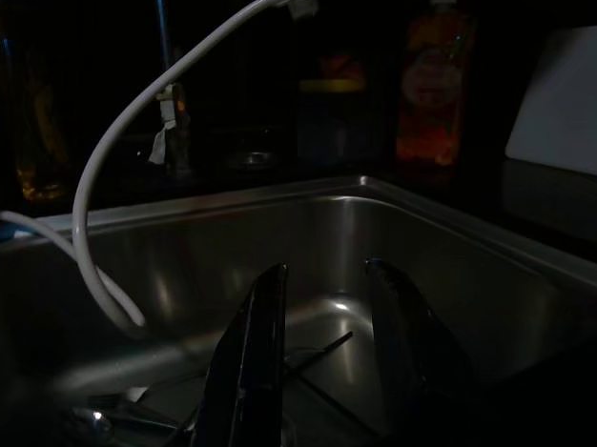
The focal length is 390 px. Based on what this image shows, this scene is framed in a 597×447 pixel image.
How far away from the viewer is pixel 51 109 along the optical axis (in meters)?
0.436

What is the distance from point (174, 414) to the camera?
0.453m

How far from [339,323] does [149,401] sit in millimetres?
272

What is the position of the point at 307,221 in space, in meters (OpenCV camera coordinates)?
(0.013, -0.004, 0.545)

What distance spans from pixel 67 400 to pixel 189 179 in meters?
0.304

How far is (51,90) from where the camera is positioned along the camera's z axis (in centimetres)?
43.7

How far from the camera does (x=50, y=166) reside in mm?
450

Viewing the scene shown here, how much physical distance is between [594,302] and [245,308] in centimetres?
34.2

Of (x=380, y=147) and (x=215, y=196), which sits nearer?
(x=215, y=196)

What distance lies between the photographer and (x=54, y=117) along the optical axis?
0.442m

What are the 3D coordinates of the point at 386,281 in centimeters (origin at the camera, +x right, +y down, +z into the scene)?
(2.2, 1.4, 9.5)

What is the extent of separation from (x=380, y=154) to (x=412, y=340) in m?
0.594

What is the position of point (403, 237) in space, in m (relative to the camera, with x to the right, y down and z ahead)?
(0.138, 0.018, 0.499)

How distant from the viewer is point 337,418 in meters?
0.456

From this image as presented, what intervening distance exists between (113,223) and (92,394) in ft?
0.686

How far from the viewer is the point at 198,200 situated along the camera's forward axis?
1.642 feet

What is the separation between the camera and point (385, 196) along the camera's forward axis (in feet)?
1.788

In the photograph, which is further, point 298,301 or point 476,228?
point 298,301

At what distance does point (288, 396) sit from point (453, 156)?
0.411m

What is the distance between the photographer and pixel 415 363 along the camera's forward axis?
0.069 metres
